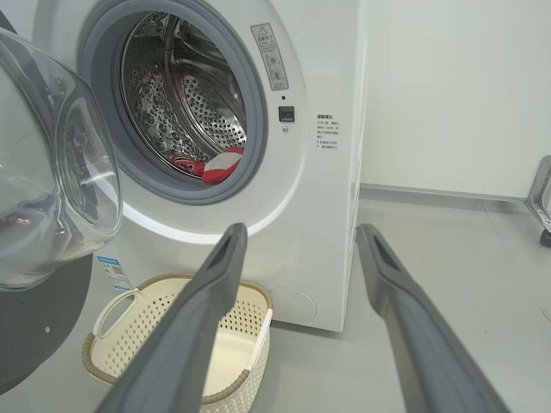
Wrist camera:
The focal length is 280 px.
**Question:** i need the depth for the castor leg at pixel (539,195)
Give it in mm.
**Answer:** approx. 870 millimetres

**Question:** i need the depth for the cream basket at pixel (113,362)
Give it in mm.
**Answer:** approx. 478 millimetres

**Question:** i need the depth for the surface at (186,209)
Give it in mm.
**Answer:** approx. 539 millimetres

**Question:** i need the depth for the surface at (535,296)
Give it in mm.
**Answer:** approx. 630 millimetres

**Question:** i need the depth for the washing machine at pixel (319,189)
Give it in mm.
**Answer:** approx. 420 millimetres

